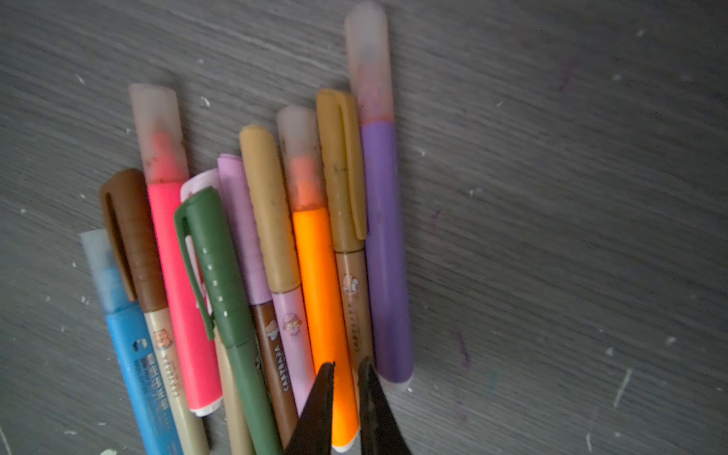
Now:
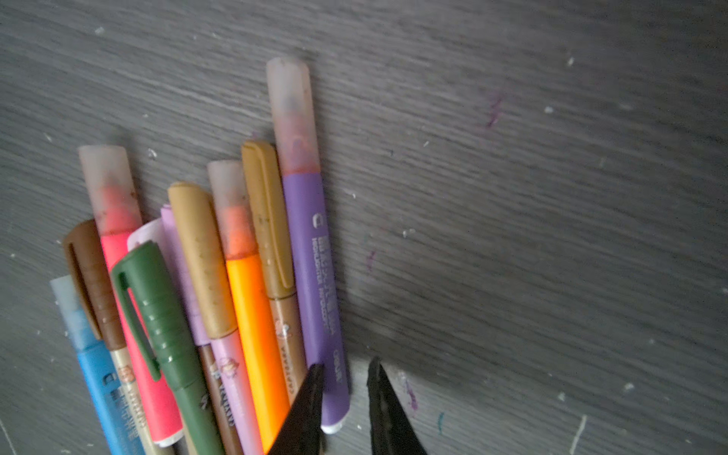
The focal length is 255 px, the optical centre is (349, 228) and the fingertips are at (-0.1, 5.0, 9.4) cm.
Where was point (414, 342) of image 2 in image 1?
[473, 302]
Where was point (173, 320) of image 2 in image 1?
[232, 272]
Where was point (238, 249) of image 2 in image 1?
[308, 200]
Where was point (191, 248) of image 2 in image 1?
[261, 195]
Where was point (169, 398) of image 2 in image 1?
[212, 362]
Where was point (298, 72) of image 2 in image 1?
[381, 21]
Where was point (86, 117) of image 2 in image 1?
[129, 59]
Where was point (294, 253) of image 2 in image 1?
[370, 204]
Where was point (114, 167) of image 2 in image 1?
[164, 112]
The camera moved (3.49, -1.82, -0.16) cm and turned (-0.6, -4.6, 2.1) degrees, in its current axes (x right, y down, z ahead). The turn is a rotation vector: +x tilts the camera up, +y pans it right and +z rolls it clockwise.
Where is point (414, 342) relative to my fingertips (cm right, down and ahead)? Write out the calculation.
Same point in image 1: (473, 302)
Lens distortion: small
Corrected for the turn = (473, 302) rotated by (0.6, 4.6, -2.1) degrees = (502, 297)
Parallax in x = 502 - 414 = 88 px
Pixels from centre = 502 - 349 = 153 px
Depth = (focal length · move right - pixels from centre · move ahead) / parallax = (255 · 3.49 - 153 · (-0.16)) / 88 = (889.95 - (-24.48)) / 88 = 914.43 / 88 = 10.4 cm
Right of the camera ≈ 2.7 cm
Down from the camera ≈ 4.4 cm
From the fingertips = (right, down, depth) - fingertips = (2.7, 4.4, 10.4) - (-0.1, 5.0, 9.4) = (2.8, -0.6, 1.0) cm
Would the fingertips close on that exact spot? maybe
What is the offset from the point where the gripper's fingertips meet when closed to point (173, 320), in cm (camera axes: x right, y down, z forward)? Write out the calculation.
Same point in image 1: (232, 272)
Lens distortion: small
Corrected for the turn = (232, 272) rotated by (0.6, 4.6, -2.1) degrees = (258, 272)
Parallax in x = 258 - 173 = 85 px
Pixels from centre = 258 - 349 = -91 px
Depth = (focal length · move right - pixels from centre · move ahead) / parallax = (255 · 3.49 - (-91) · (-0.16)) / 85 = (889.95 - 14.56) / 85 = 875.39 / 85 = 10.3 cm
Right of the camera ≈ -7.1 cm
Down from the camera ≈ 3.5 cm
From the fingertips = (right, down, depth) - fingertips = (-7.1, 3.5, 10.3) - (-0.1, 5.0, 9.4) = (-7.0, -1.5, 0.9) cm
Would the fingertips close on that exact spot? no
